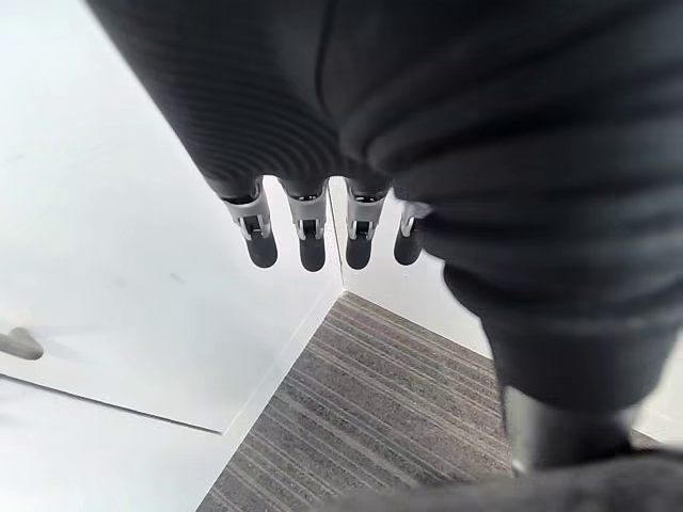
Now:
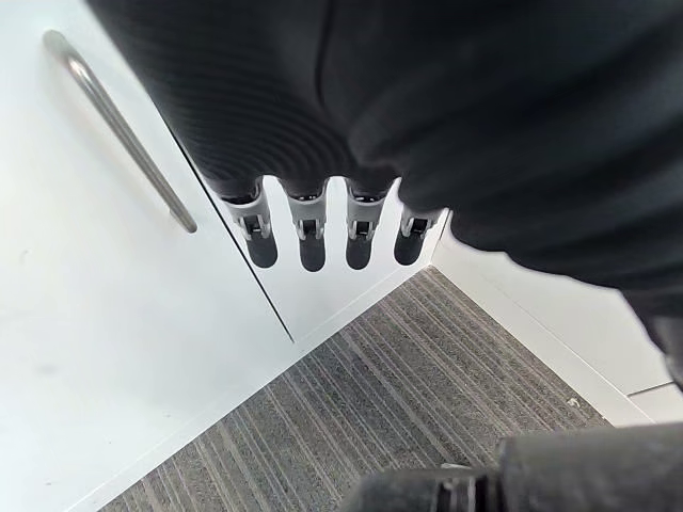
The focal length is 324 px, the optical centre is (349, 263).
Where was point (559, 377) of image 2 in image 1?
hidden
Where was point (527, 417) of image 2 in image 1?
[481, 414]
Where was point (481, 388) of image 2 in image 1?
[430, 401]
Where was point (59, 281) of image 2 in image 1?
out of view
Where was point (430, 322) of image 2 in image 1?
[362, 350]
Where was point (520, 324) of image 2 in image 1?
[445, 324]
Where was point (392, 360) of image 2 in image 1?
[337, 404]
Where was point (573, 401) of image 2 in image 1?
hidden
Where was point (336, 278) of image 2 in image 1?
[242, 354]
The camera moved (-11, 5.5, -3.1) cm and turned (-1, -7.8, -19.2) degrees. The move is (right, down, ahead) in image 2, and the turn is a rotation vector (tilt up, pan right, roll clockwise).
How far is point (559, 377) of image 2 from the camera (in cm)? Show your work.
Same point in image 1: hidden, so can't triangulate
Depth by eye ≈ 60.8 cm
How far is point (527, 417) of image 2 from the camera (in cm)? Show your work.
Same point in image 1: (481, 414)
Lens distortion: small
Without the rotation = (481, 414) rotated by (1, 7.8, 19.2) degrees = (473, 459)
Disparity in x = 473 - 527 = -54 px
Pixels from centre = 473 - 349 = 124 px
Depth = (focal length × move right - pixels from centre × move ahead) / disparity = (324 × (-11) - 124 × (-3.1)) / (-54) = (-3564 - (-384.4)) / (-54) = -3179.6 / (-54) = 58.9 cm
